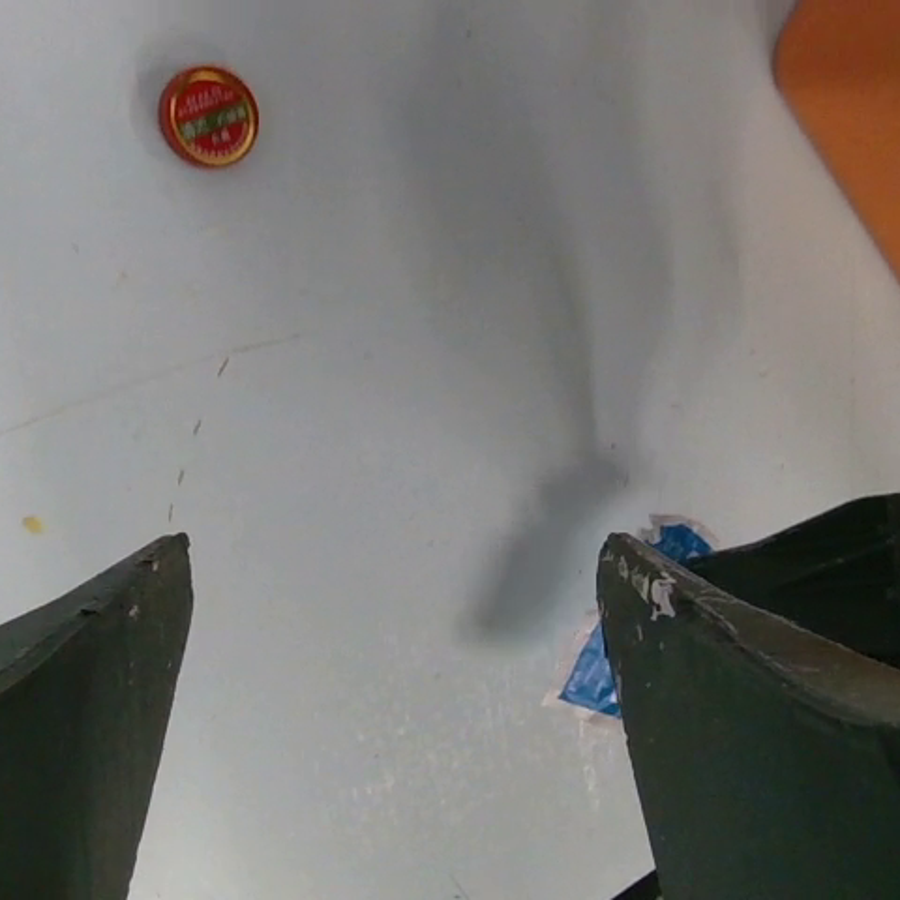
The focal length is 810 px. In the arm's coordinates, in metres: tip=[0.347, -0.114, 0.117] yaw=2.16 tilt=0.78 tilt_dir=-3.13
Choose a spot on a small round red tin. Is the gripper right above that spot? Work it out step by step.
Small round red tin: pixel (207, 113)
Spot straight below the gripper: (221, 440)
Offset right in the picture ~ -0.002 m
Offset up in the picture ~ 0.091 m
Picture right, in the arm's axes = (cos(yaw), sin(yaw)) = (cos(2.16), sin(2.16)) = (-0.556, 0.831)
Picture up, in the arm's axes = (-sin(yaw), cos(yaw)) = (-0.831, -0.556)
Move = offset right * picture right + offset up * picture up = -0.002 * (-0.556, 0.831) + 0.091 * (-0.831, -0.556) = (-0.075, -0.052) m
New position = tip + move = (0.347, -0.114) + (-0.075, -0.052) = (0.272, -0.166) m
Distance to move = sqrt((-0.075)**2 + (-0.052)**2) = 0.091 m
Lined up (within 0.02 m)? 0.091 >= 0.02, so no
